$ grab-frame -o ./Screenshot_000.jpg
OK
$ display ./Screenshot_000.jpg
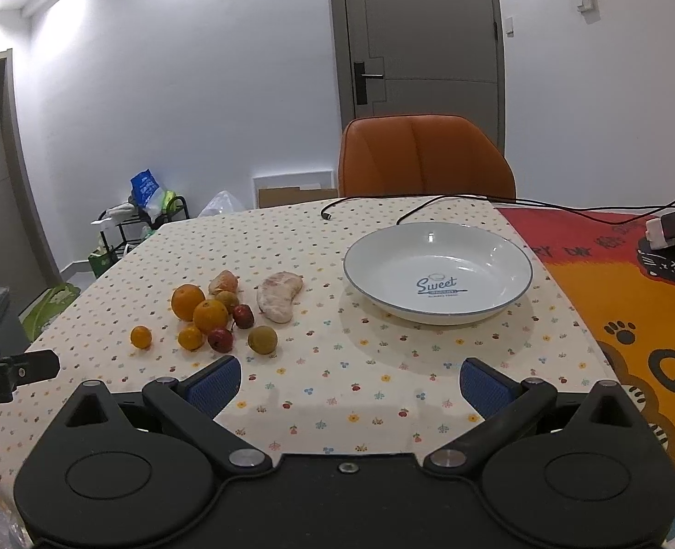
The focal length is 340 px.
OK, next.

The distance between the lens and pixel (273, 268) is 45.3 cm.
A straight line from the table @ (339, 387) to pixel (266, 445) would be 7.5 cm long.
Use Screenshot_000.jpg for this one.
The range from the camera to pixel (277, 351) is 30.7 cm.
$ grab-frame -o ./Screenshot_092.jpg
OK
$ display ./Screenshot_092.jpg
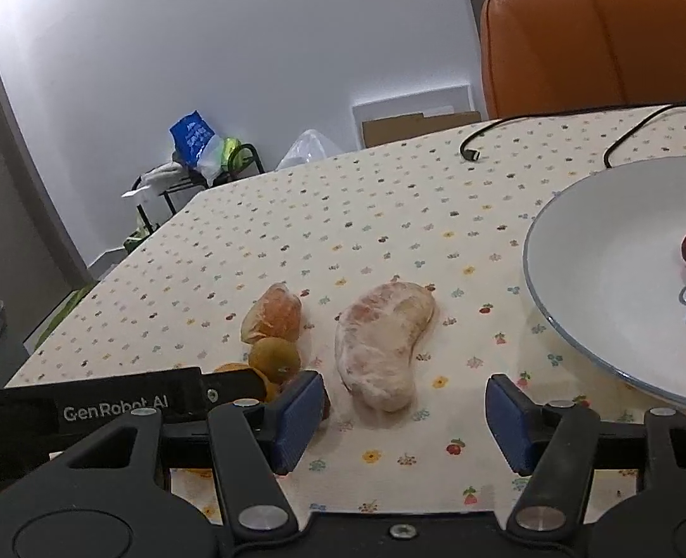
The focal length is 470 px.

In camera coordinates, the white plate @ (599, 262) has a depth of 22.4 cm.
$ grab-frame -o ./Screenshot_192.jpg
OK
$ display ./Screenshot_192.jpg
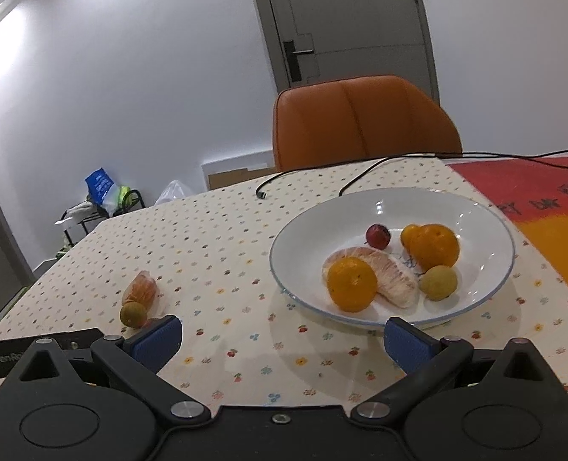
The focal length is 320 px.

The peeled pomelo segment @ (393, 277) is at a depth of 22.8 cm.
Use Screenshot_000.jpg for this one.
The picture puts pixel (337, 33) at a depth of 141.8 cm.
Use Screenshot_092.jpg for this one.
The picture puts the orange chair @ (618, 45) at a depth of 53.1 cm.
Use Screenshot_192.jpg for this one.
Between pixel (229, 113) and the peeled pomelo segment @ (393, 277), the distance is 160.8 cm.
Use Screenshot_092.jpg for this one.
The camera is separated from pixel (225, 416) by 9.1 cm.
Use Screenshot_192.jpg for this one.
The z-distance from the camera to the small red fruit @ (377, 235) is 28.2 cm.
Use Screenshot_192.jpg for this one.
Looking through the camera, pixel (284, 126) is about 61.9 cm away.
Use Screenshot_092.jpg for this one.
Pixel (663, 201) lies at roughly 23.4 cm from the camera.
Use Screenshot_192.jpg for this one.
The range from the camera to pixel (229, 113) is 163.8 cm.
